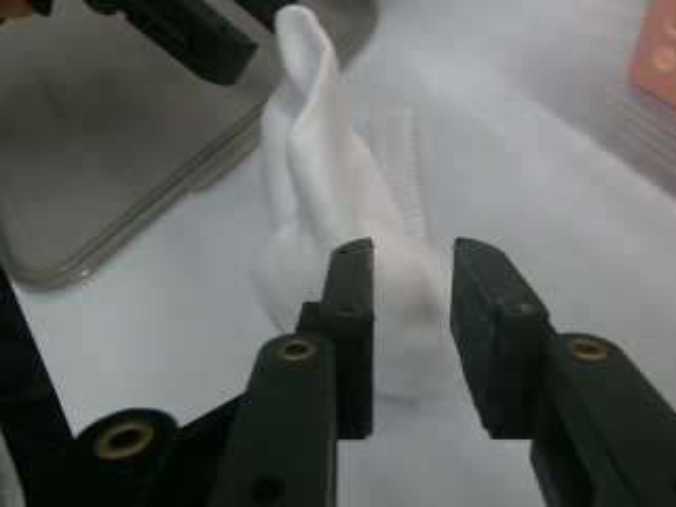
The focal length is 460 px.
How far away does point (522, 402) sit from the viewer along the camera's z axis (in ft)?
0.244

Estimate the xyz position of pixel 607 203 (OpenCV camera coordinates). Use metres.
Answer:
(0.102, -0.019, 0.165)

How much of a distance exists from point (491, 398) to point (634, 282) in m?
0.110

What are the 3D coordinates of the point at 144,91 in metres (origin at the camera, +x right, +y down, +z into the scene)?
(-0.108, -0.091, 0.268)

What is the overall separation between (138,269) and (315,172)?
0.461ft

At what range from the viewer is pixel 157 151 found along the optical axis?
245mm

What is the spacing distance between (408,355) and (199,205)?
0.448ft

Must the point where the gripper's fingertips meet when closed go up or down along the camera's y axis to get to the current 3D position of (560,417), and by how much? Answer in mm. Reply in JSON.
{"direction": "down", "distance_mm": 17}

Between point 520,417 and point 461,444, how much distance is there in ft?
0.271

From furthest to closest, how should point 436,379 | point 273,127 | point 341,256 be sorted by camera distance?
point 273,127, point 436,379, point 341,256

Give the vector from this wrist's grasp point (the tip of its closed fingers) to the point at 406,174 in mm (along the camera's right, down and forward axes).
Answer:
(10, -39, 78)

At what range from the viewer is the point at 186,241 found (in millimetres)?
218

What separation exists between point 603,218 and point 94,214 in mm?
233

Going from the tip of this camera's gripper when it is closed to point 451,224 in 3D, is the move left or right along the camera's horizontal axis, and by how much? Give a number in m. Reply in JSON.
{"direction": "right", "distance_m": 0.027}

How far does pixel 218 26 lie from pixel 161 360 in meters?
0.131

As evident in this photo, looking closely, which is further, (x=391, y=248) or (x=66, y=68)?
(x=66, y=68)

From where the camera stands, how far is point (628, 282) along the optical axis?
152mm

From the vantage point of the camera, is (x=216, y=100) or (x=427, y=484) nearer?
(x=427, y=484)

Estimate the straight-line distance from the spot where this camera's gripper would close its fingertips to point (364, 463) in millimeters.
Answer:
80

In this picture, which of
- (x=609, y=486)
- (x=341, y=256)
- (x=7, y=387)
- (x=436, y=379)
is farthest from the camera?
(x=7, y=387)

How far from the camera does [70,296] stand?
0.225 meters

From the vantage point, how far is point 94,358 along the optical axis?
208 mm

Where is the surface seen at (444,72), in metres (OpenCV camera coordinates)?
(0.051, -0.085, 0.213)

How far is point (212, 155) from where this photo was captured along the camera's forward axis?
0.231 meters

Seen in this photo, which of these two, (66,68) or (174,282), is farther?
(66,68)

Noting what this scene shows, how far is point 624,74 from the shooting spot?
18.4cm

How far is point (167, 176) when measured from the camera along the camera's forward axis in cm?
23.5
